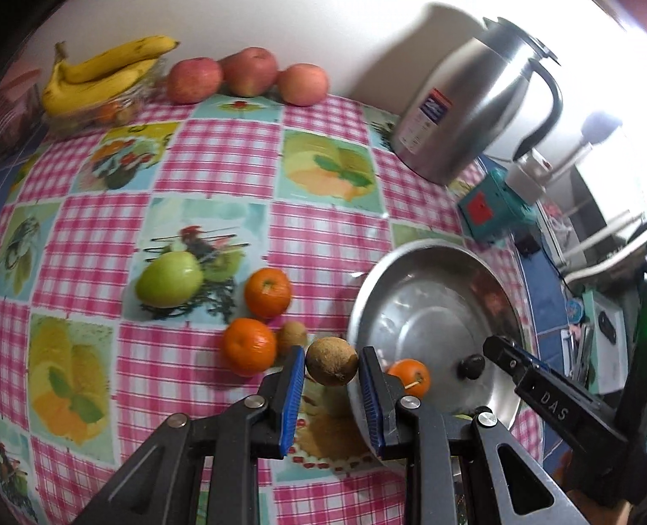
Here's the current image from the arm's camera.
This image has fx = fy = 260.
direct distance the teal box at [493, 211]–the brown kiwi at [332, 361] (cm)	29
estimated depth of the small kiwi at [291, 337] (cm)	17
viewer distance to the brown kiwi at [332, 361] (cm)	11
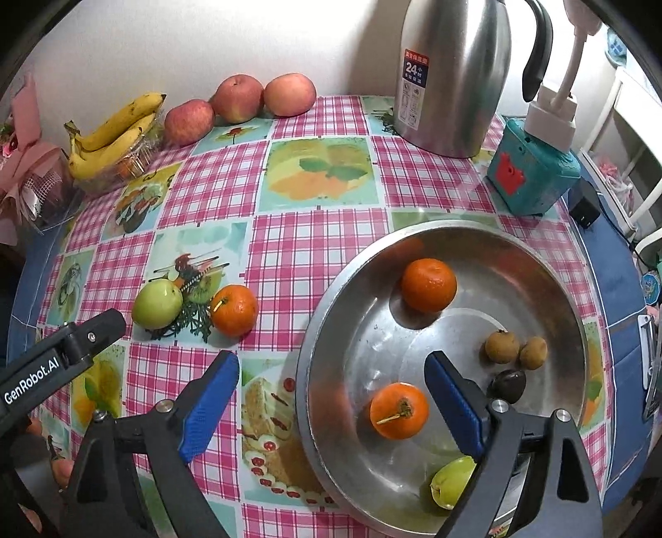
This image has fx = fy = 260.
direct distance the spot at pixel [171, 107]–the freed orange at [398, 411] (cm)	53
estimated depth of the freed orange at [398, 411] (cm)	13
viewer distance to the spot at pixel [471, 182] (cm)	24
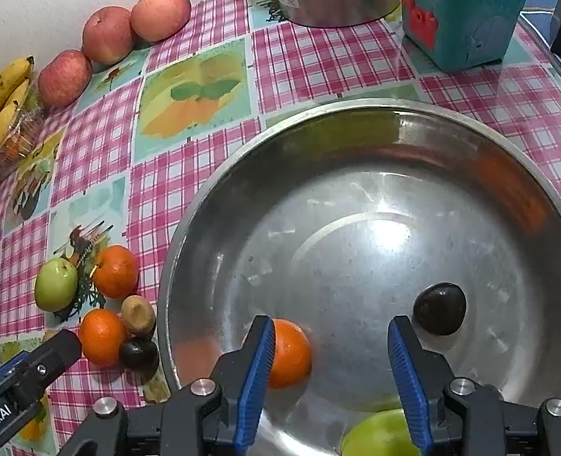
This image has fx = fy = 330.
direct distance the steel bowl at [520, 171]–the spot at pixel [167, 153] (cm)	26
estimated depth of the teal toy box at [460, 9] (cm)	15
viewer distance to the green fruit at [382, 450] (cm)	12
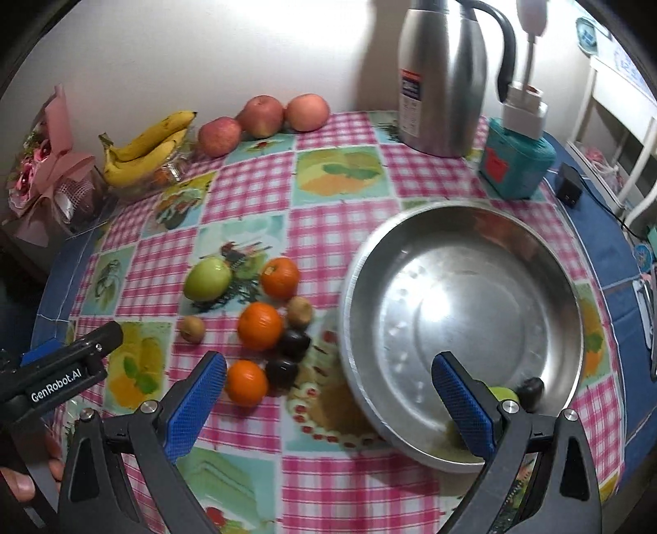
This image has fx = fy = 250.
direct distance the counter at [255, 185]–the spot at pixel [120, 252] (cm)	25
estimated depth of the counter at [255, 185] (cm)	31
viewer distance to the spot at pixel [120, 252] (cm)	31
